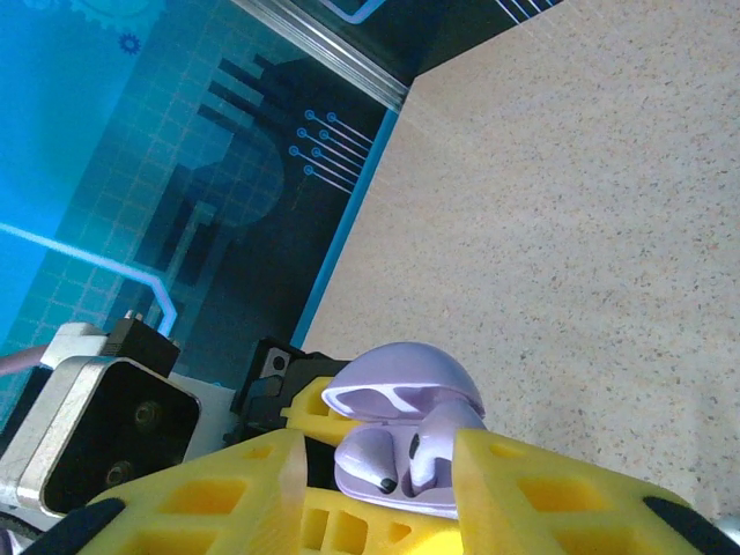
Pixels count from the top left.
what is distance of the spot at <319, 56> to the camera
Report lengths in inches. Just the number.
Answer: 32.3
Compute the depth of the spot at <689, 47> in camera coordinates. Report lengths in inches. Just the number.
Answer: 14.5
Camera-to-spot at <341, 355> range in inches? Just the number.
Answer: 25.7
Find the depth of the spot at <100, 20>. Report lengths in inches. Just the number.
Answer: 26.4
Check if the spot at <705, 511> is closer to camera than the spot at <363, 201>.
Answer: yes
